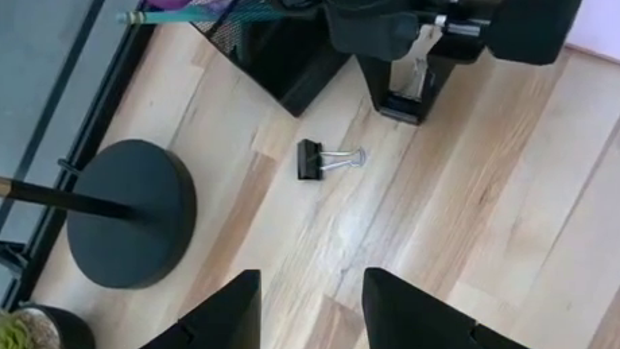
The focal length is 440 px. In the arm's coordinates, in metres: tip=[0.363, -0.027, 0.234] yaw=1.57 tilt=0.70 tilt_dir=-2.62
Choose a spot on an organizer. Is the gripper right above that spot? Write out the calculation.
Organizer: at (279, 55)
Where the gripper would land: (416, 310)
Gap right in the image ≈ -0.099 m
Gap up in the image ≈ 0.229 m
Image right, in the arm's axes = (cos(yaw), sin(yaw)) = (cos(1.57), sin(1.57)) = (0.001, 1.000)
Image up, in the arm's axes = (-sin(yaw), cos(yaw)) = (-1.000, 0.001)
Move = gap right × image right + gap up × image up = -0.099 × (0.001, 1.000) + 0.229 × (-1.000, 0.001) = (-0.229, -0.099) m
Goal = tip + move = (0.363, -0.027) + (-0.229, -0.099) = (0.134, -0.126) m
Distance to move = √((-0.229)² + (-0.099)²) = 0.249 m
Lined up (within 0.02 m)? 0.249 ≥ 0.02, so no
